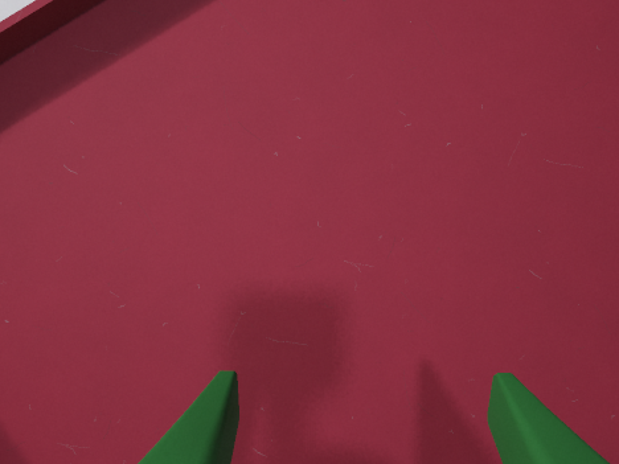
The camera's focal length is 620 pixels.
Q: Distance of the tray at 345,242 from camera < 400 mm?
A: yes
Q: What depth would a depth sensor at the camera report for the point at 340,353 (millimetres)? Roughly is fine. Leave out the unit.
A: 224
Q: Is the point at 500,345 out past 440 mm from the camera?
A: no
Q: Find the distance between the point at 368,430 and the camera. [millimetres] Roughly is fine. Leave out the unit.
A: 225
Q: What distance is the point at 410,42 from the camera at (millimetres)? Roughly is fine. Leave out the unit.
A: 223
